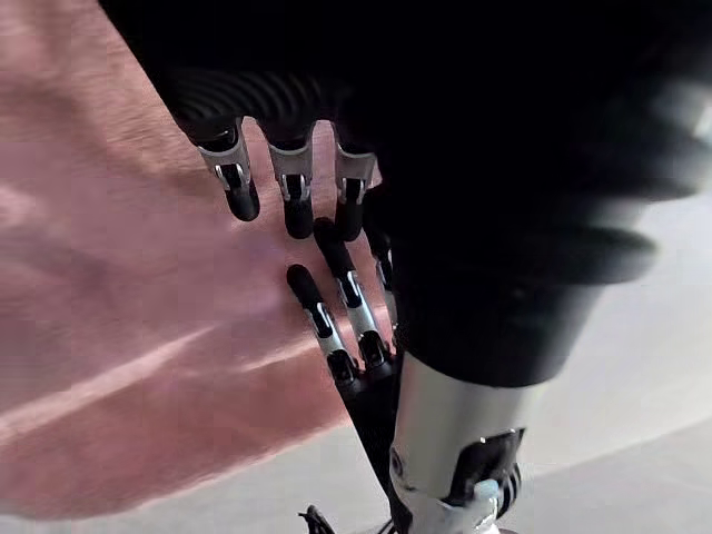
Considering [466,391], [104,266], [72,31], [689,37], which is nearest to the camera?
[689,37]

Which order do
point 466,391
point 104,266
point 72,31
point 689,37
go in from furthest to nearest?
point 104,266 → point 72,31 → point 466,391 → point 689,37

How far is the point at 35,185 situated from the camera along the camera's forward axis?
0.138 metres

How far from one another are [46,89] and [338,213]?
0.422 ft

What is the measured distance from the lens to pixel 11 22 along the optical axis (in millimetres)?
107

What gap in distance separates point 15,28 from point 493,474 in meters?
0.197

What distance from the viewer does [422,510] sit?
0.297 ft

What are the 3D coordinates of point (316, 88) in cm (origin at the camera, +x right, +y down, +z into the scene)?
(-1.0, -4.0, 7.1)

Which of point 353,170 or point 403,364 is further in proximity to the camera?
point 353,170

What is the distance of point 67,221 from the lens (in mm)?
149

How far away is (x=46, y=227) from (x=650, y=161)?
204 mm

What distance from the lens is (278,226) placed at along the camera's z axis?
19.8cm

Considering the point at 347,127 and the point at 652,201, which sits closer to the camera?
the point at 652,201

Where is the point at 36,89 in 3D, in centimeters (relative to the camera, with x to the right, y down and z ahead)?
(-12.0, -7.0, 12.2)

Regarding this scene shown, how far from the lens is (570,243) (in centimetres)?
4.3

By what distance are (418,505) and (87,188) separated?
174 mm

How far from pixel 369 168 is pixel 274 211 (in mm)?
71

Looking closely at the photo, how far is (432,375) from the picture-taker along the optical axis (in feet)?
0.209

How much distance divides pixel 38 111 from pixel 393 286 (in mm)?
156

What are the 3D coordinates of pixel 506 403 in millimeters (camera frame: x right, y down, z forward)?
(26, 23, 61)

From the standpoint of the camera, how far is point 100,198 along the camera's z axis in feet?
0.483

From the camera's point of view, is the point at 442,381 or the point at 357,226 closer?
the point at 442,381

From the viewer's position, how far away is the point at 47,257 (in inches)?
6.06
